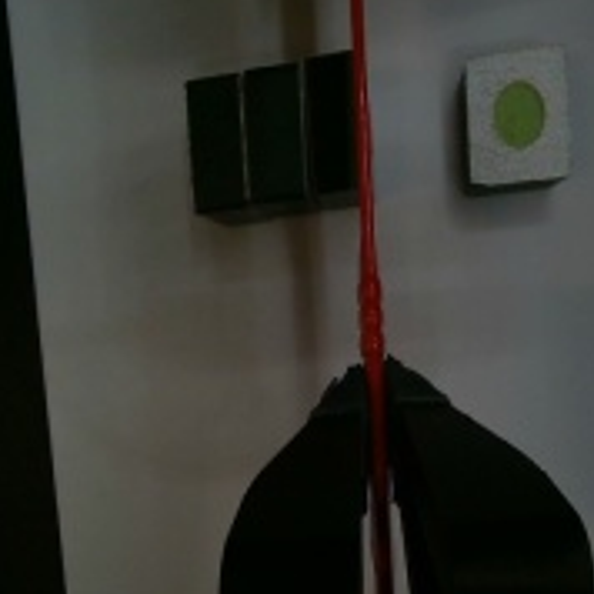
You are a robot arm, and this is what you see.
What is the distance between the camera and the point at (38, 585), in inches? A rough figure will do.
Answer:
9 in
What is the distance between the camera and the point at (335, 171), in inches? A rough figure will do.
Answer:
7 in
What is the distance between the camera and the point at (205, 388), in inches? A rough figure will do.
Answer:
9 in
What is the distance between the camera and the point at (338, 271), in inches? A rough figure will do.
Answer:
8 in
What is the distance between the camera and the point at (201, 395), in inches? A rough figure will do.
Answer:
9 in
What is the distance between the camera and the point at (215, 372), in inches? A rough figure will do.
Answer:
9 in
